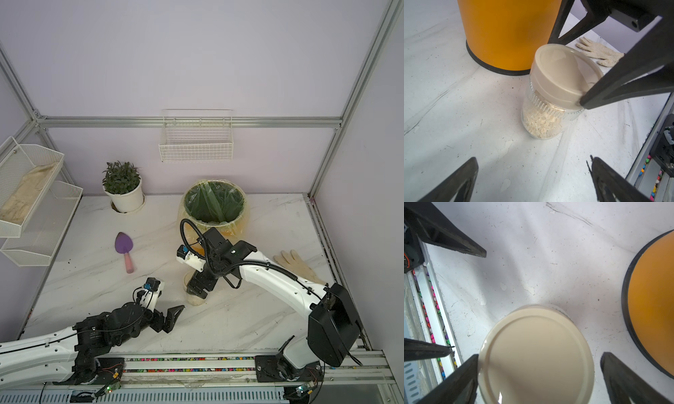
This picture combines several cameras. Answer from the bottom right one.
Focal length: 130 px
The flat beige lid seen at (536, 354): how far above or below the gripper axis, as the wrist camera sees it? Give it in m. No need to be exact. A correction of 0.01 m up.
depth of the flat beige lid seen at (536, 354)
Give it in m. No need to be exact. It's roughly 0.09 m from the lens.
